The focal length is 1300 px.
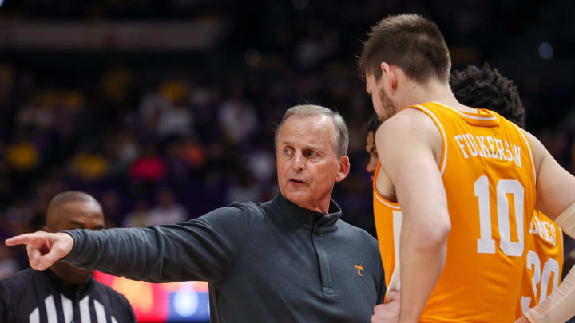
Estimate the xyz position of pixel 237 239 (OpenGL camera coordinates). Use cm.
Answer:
(-25, -39, -654)

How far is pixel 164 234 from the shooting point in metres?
6.11

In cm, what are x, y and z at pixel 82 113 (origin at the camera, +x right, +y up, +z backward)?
(-477, 112, -3033)

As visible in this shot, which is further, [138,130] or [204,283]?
[138,130]

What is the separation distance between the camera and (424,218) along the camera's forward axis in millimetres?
4805

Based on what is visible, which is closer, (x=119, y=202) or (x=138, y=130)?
(x=119, y=202)

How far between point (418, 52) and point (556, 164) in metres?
0.98

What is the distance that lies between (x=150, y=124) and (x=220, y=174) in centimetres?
516

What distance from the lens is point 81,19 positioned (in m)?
34.7

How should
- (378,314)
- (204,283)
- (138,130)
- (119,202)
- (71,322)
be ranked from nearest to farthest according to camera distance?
(378,314)
(71,322)
(204,283)
(119,202)
(138,130)

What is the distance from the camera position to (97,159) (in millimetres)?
27266

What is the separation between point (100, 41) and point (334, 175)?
91.3 feet

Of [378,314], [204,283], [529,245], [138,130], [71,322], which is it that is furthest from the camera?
[138,130]

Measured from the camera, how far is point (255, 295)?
6.42 metres

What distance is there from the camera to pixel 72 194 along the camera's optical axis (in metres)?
8.93

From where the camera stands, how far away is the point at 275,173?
81.1 ft

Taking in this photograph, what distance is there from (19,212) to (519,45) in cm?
1257

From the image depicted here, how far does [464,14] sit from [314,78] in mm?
4224

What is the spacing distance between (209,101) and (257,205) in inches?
843

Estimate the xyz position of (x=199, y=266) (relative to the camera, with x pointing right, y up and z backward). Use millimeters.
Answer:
(-427, -510, -6297)

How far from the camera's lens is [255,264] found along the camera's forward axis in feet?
21.4

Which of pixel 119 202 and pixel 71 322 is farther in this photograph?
pixel 119 202

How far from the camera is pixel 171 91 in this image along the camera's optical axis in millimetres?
30797
